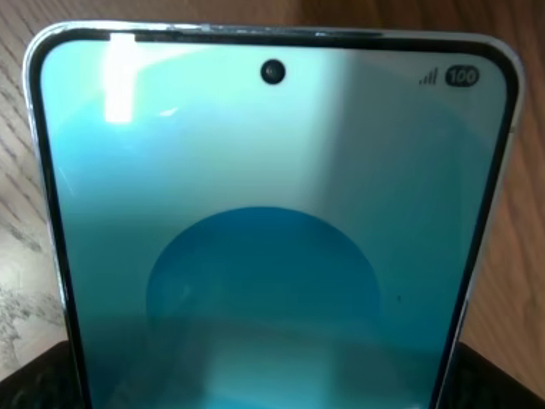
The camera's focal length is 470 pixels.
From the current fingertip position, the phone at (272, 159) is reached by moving 0.4 cm to the right, 4.8 cm up and 0.5 cm back.
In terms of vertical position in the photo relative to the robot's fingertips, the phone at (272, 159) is further up.
